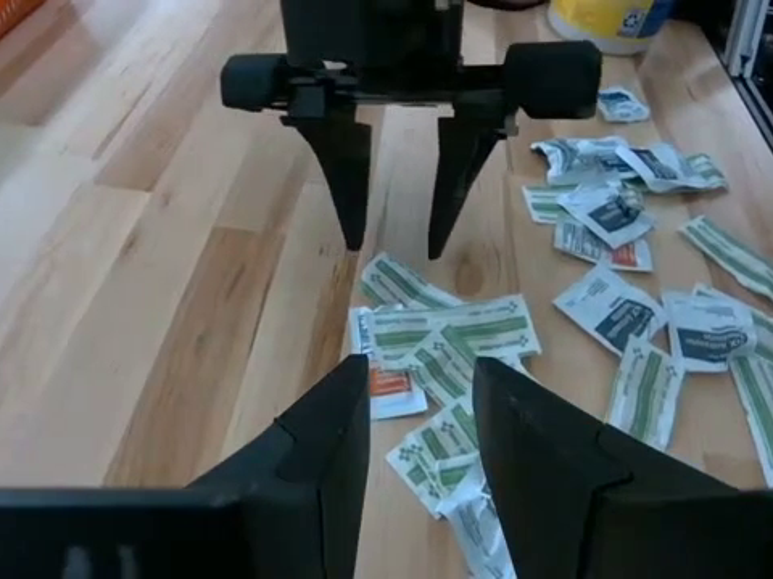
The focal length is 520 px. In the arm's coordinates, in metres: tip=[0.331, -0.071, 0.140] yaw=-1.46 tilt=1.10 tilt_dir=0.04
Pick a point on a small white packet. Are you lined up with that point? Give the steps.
Small white packet: pixel (607, 306)
Where the gripper would land if it went straight down: (359, 565)
Error right in the image ≈ 0.136 m
Error up in the image ≈ 0.137 m
Image right, in the arm's axes = (cos(yaw), sin(yaw)) = (cos(-1.46), sin(-1.46)) = (0.111, -0.994)
Image up, in the arm's axes = (-sin(yaw), cos(yaw)) = (0.994, 0.111)
Move = error right × image right + error up × image up = 0.136 × (0.111, -0.994) + 0.137 × (0.994, 0.111) = (0.151, -0.120) m
Target = tip + move = (0.331, -0.071) + (0.151, -0.120) = (0.482, -0.191) m
Length of the move = √(0.151² + (-0.120)²) = 0.193 m
Lined up (within 0.02 m)? 0.193 ≥ 0.02, so no
